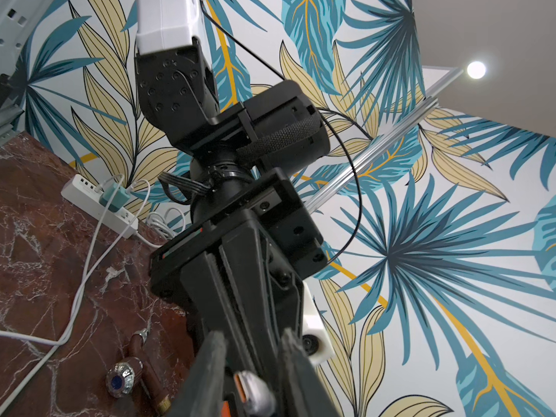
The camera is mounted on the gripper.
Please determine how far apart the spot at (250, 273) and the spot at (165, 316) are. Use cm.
Somewhere around 48.3 cm.
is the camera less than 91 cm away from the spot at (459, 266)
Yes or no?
yes
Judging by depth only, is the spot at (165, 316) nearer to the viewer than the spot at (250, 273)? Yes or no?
no
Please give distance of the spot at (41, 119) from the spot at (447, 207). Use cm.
Around 101.3 cm.
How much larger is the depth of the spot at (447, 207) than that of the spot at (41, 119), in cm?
Close to 21.0 cm.
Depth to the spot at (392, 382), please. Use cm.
Approximately 57.5 cm.
